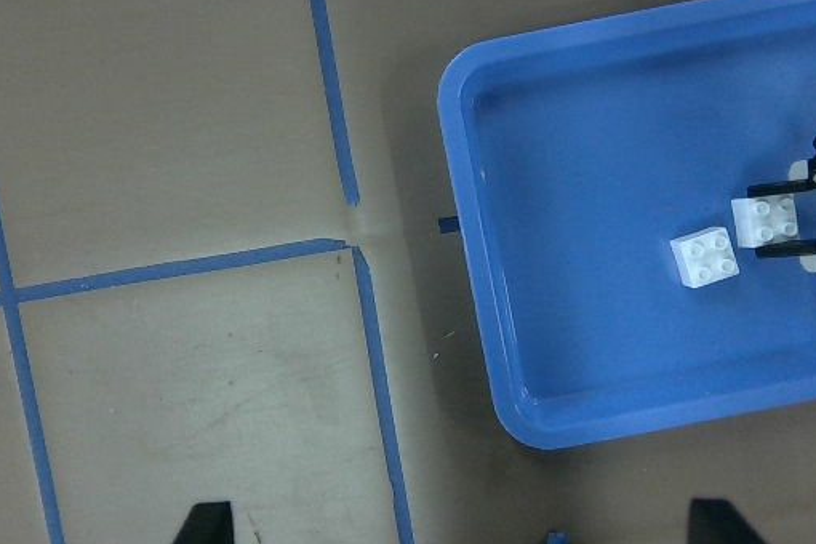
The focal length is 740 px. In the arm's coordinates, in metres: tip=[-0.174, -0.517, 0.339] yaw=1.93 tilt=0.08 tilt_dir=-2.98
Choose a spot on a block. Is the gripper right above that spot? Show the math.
Block: pixel (703, 253)
Where the gripper would land: (422, 308)
Error right in the picture ≈ 0.185 m
Error up in the picture ≈ 0.034 m
Picture right, in the arm's axes = (cos(yaw), sin(yaw)) = (cos(1.93), sin(1.93)) = (-0.352, 0.936)
Picture up, in the arm's axes = (-sin(yaw), cos(yaw)) = (-0.936, -0.352)
Move = error right × picture right + error up × picture up = 0.185 × (-0.352, 0.936) + 0.034 × (-0.936, -0.352) = (-0.097, 0.161) m
Target = tip + move = (-0.174, -0.517) + (-0.097, 0.161) = (-0.271, -0.356) m
Length of the move = √((-0.097)² + 0.161²) = 0.188 m
Lined up (within 0.02 m)? 0.188 ≥ 0.02, so no
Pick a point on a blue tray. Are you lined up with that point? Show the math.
Blue tray: pixel (604, 138)
Where the gripper would land: (422, 308)
Error right in the picture ≈ 0.126 m
Error up in the picture ≈ 0.113 m
Picture right, in the arm's axes = (cos(yaw), sin(yaw)) = (cos(1.93), sin(1.93)) = (-0.352, 0.936)
Picture up, in the arm's axes = (-sin(yaw), cos(yaw)) = (-0.936, -0.352)
Move = error right × picture right + error up × picture up = 0.126 × (-0.352, 0.936) + 0.113 × (-0.936, -0.352) = (-0.150, 0.078) m
Target = tip + move = (-0.174, -0.517) + (-0.150, 0.078) = (-0.324, -0.439) m
Length of the move = √((-0.150)² + 0.078²) = 0.169 m
Lined up (within 0.02 m)? 0.169 ≥ 0.02, so no
